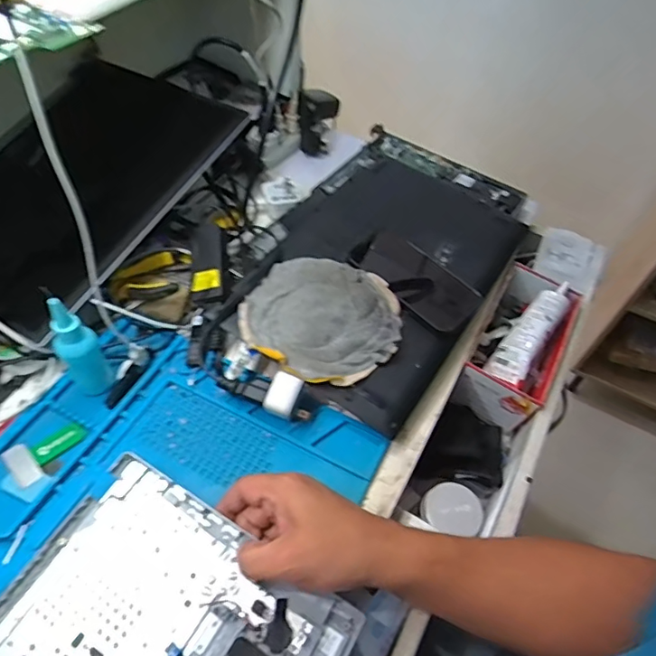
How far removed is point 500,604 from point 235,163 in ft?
2.071

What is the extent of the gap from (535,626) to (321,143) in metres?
0.665

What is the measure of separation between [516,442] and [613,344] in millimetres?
776

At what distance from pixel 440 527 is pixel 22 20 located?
0.556 meters

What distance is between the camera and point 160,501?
16.56 inches

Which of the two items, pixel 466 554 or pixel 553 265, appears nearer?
pixel 466 554

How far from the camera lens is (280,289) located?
54.0 centimetres

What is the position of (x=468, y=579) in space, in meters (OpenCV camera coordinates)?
(0.102, 0.183, 0.371)

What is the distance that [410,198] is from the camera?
63.5cm

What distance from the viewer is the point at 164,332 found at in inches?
21.75

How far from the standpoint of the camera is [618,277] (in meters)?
1.105

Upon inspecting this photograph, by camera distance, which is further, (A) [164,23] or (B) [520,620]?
(A) [164,23]

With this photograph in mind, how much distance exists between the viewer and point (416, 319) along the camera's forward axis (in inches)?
21.49

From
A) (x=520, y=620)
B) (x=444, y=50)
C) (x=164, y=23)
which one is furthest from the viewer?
(x=444, y=50)

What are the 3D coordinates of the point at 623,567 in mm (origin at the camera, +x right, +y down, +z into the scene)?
(225, 183, 389)

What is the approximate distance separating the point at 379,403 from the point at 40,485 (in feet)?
1.030

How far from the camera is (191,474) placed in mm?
467

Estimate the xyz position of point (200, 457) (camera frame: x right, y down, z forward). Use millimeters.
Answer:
(-119, 121, 477)

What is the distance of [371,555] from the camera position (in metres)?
0.356

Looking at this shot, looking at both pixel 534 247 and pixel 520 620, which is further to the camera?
pixel 534 247

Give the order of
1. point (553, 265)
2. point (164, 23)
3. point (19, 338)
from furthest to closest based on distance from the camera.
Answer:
point (164, 23), point (553, 265), point (19, 338)

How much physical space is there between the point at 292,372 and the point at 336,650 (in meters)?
0.228

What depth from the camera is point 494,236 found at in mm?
632
